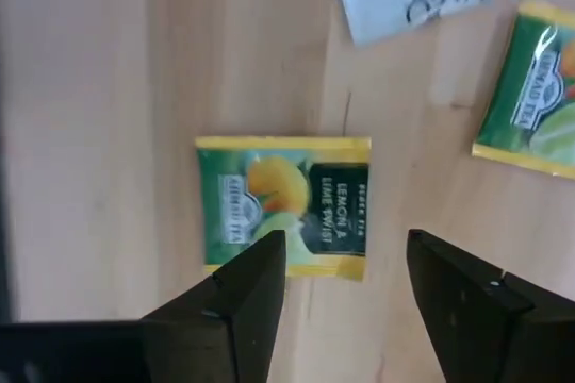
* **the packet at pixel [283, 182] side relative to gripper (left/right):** Left.
